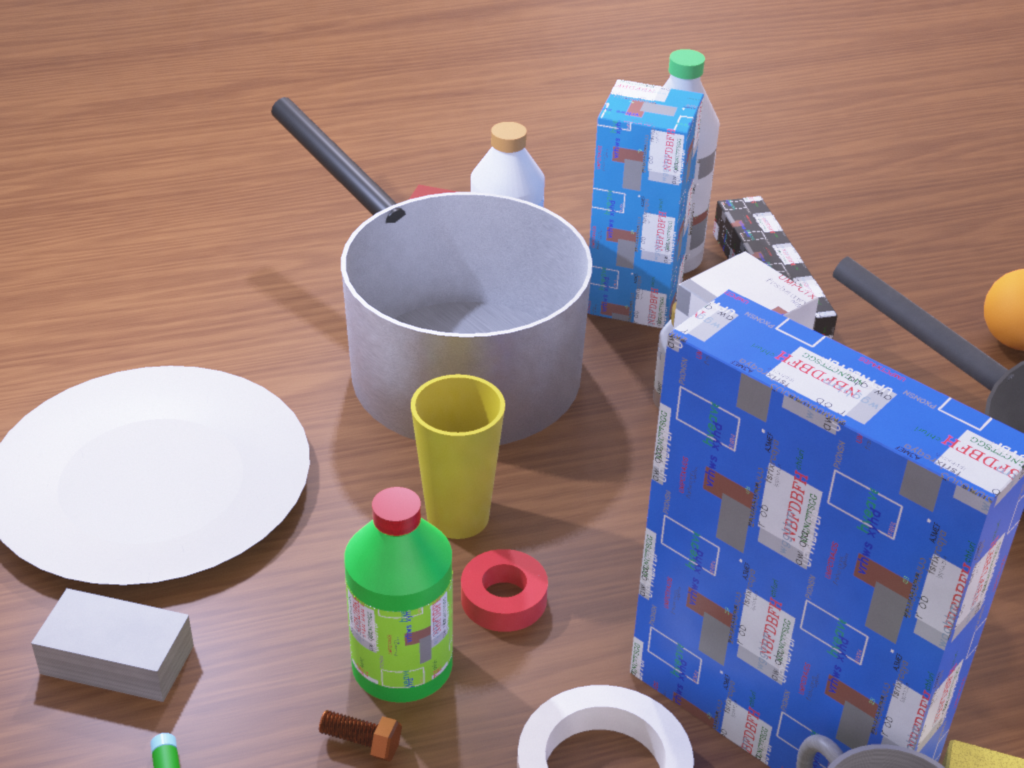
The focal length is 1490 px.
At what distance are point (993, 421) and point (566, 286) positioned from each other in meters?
0.537

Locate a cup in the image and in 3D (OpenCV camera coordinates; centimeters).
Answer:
[458, 456], at (-3.8, 5.1, 104.9)

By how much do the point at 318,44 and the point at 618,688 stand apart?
991mm

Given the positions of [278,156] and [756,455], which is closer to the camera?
[756,455]

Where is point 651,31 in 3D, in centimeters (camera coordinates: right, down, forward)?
(16.5, -41.6, 176.2)

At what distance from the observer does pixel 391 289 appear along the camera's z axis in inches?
50.91

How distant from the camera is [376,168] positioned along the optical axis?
1.513m

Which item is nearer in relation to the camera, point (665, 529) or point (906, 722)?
point (906, 722)

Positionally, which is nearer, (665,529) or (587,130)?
(665,529)

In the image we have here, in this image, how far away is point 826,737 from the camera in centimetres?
87.9

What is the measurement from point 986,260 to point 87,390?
2.712 ft

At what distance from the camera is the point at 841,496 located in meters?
0.801

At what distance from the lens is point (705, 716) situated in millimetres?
983

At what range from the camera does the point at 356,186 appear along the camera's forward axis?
1267mm

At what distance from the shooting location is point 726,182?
4.945ft

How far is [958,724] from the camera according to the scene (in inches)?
39.02

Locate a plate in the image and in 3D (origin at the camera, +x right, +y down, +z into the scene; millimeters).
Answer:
(149, 474), at (-280, 70, 1153)

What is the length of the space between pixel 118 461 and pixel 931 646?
25.45 inches

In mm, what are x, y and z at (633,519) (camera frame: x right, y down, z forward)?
(92, 103, 1133)
